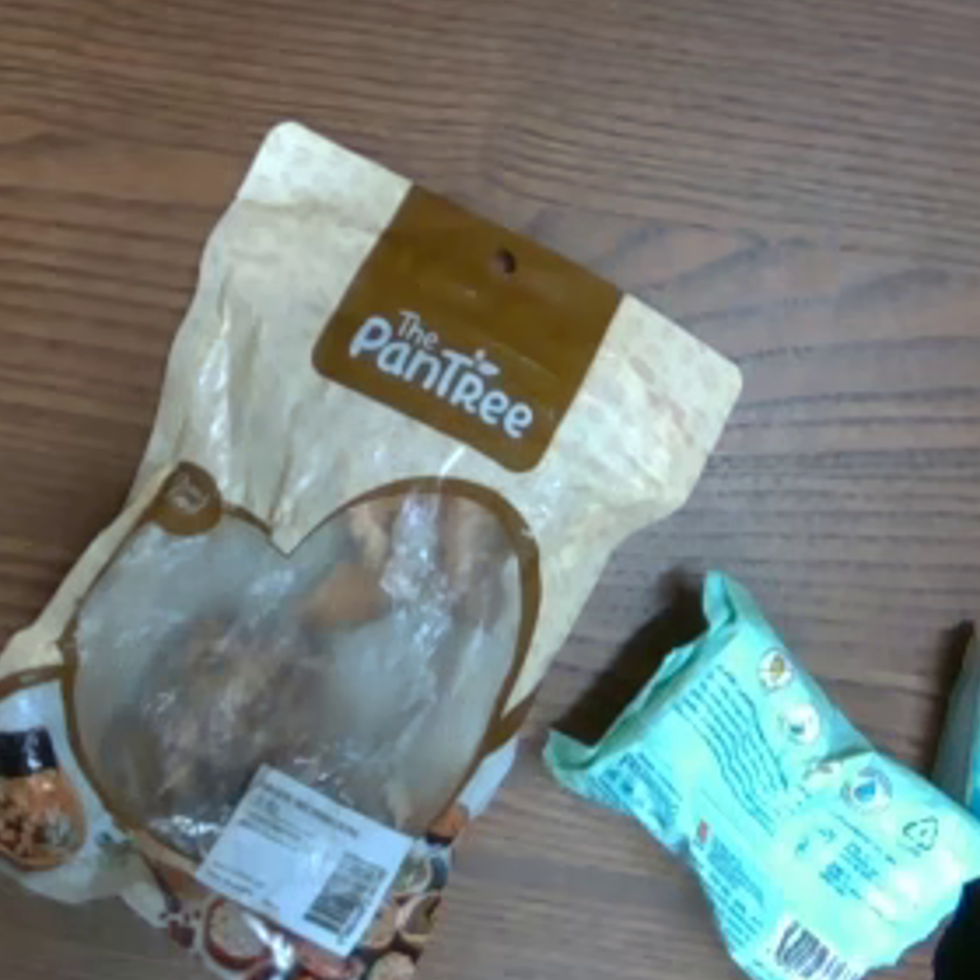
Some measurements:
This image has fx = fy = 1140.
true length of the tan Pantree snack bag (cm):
21.7
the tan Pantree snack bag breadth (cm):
12.9
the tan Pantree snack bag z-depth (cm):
30.5
